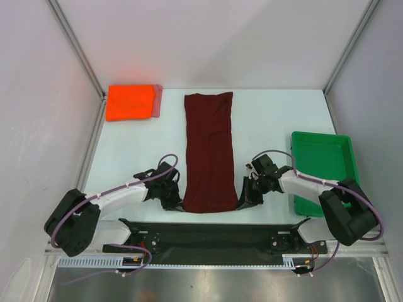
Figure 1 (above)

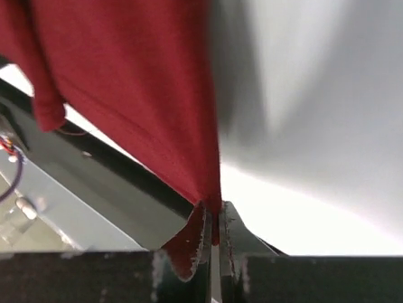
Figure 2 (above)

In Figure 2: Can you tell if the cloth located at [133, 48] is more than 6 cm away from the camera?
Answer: Yes.
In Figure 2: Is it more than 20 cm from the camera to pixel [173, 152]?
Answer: No.
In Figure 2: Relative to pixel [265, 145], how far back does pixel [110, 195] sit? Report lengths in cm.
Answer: 19.0
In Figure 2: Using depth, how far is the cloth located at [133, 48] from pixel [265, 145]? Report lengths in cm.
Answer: 6.2
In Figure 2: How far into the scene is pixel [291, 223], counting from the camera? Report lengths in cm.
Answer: 16.7
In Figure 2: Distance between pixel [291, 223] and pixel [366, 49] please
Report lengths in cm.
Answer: 10.1
